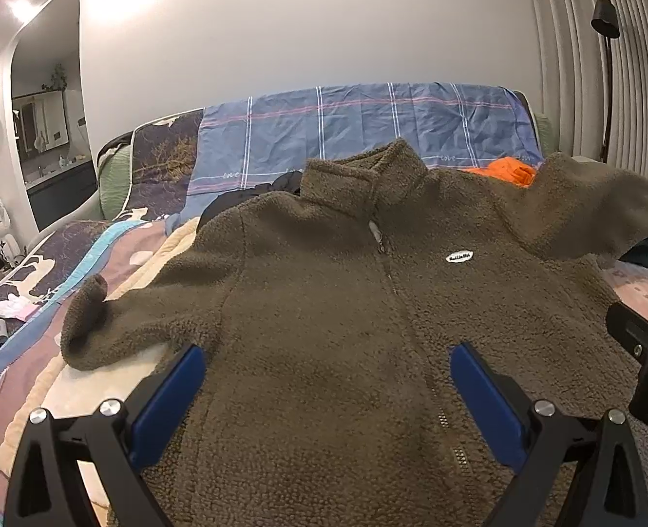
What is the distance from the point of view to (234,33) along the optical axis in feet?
3.575

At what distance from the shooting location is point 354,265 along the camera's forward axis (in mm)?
417

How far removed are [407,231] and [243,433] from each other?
1.140 feet

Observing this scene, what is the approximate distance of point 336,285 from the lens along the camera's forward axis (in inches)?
15.25

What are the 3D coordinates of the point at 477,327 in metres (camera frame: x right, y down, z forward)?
(0.160, 0.068, 0.283)

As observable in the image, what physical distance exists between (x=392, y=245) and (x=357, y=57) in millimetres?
1142

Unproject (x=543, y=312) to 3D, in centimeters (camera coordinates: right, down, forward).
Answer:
(24.4, 5.5, 26.8)

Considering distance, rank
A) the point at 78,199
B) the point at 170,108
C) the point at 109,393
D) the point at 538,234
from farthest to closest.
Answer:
the point at 78,199
the point at 170,108
the point at 538,234
the point at 109,393

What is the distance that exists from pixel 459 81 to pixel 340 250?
125.3cm

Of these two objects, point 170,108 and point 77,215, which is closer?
point 77,215

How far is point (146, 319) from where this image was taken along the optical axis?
357 millimetres

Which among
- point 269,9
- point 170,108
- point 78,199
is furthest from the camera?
point 78,199

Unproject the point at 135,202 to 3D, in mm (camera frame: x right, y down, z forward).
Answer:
(-860, -277, 1165)

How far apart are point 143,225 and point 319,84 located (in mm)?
953

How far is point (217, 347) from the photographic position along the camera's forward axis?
30.0 centimetres

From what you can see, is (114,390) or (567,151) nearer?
(114,390)

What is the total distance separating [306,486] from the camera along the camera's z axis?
0.161 meters

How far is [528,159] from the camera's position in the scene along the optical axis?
1011mm

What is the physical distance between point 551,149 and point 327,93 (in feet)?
3.661

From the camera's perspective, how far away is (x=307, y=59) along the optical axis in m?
1.143

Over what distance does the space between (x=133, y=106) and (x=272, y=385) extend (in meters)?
1.710

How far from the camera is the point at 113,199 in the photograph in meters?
1.236
